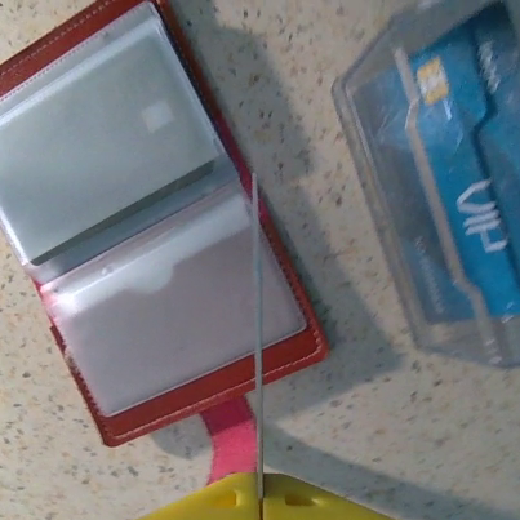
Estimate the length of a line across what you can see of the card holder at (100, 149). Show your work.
Physical size ≈ 15.6 cm
Edge pixels: (45, 38), (220, 402)
Apparent size = sqrt((220 - 45)^2 + (402 - 38)^2) = 404 px
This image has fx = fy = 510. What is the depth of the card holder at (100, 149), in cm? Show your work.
Depth = focal length * physical size / apparent size = 510 * 15.6 / 404 = 19.7 cm
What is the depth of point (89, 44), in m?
0.187
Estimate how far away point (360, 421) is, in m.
0.202
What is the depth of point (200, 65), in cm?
18.9
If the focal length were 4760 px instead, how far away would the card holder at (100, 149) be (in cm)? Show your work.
Depth = focal length * physical size / apparent size = 4760 * 15.6 / 404 = 183.8 cm
